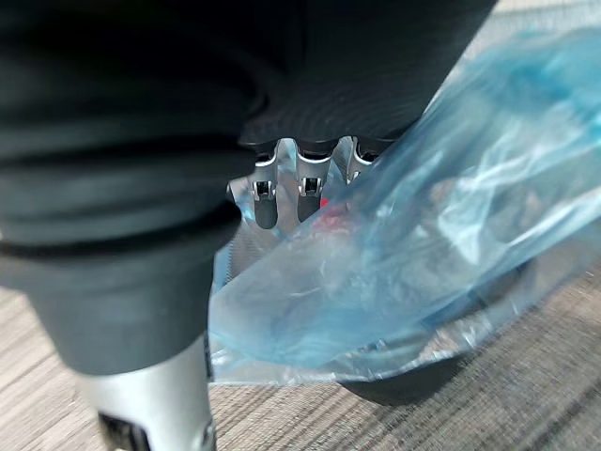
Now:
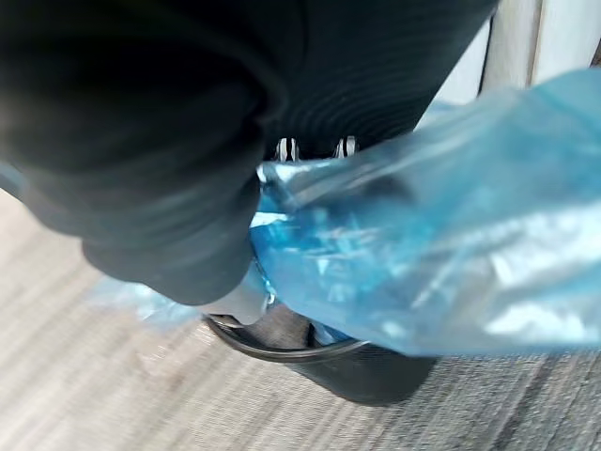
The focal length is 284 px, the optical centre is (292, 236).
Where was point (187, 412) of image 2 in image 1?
hidden
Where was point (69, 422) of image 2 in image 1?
hidden
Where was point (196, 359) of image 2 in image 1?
hidden
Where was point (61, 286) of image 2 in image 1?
hidden
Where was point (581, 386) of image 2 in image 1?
out of view
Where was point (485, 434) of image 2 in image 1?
out of view
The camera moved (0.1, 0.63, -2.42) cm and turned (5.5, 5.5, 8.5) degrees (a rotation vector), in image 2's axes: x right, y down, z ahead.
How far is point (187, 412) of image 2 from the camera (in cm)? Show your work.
Same point in image 1: hidden, so can't triangulate
Estimated depth ≈ 42.9 cm
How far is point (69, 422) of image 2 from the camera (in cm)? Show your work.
Same point in image 1: hidden, so can't triangulate
Estimated depth ≈ 49.6 cm
